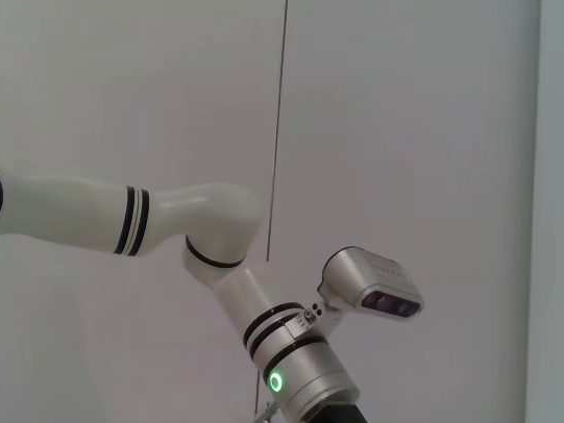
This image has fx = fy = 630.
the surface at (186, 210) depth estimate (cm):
53.0
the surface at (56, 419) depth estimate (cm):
81.2
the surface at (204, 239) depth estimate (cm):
55.2
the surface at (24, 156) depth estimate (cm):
81.9
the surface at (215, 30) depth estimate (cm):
84.6
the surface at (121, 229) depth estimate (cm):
50.3
